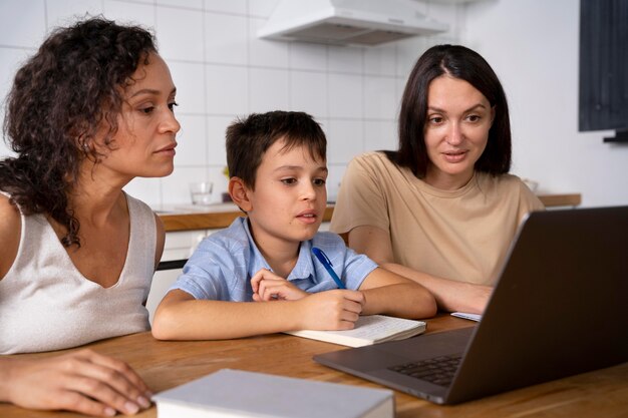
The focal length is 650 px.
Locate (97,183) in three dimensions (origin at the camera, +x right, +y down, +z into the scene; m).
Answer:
(-0.35, -0.04, 1.06)

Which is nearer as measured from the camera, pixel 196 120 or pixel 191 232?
pixel 191 232

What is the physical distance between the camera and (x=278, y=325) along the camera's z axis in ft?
3.11

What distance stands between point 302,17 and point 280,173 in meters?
1.78

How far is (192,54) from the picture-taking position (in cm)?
284

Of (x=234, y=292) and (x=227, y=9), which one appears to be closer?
(x=234, y=292)

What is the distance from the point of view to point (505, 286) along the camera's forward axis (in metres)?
0.58

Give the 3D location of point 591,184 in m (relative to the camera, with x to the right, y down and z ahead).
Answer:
(1.36, -0.12, 3.19)

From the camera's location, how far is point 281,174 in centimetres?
119

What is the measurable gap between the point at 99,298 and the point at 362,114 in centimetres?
254

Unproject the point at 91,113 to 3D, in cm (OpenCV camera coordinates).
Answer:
(-34, -15, 100)

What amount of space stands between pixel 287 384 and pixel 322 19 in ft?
7.59

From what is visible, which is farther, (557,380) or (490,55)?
(490,55)

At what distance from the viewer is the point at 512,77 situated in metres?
3.56

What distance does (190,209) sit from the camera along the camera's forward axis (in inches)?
100

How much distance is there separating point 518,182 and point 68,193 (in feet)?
3.67

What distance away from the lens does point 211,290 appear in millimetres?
1088

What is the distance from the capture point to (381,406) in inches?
21.5

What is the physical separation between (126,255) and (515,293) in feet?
2.39

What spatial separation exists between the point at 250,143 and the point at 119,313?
40 cm

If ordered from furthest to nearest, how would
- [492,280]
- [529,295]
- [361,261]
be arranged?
[492,280] → [361,261] → [529,295]

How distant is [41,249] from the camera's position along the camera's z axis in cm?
97

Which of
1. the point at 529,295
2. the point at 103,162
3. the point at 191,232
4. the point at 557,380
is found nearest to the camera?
the point at 529,295
